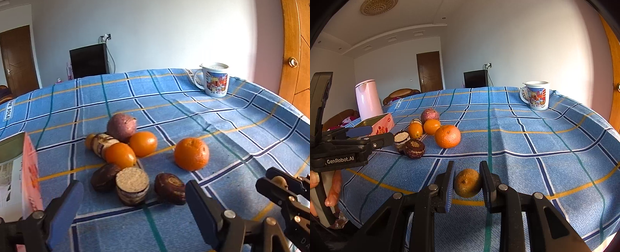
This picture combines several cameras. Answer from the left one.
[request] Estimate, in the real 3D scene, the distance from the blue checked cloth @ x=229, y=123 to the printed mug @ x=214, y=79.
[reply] 19.1 centimeters
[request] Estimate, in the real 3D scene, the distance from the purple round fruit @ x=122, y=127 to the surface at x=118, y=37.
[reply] 162.6 centimeters
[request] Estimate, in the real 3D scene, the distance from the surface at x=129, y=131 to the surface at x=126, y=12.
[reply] 161.1 centimeters
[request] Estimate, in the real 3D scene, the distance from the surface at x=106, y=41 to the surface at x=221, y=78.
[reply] 159.3 centimeters
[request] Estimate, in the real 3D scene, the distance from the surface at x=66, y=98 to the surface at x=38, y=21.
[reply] 385.7 centimeters
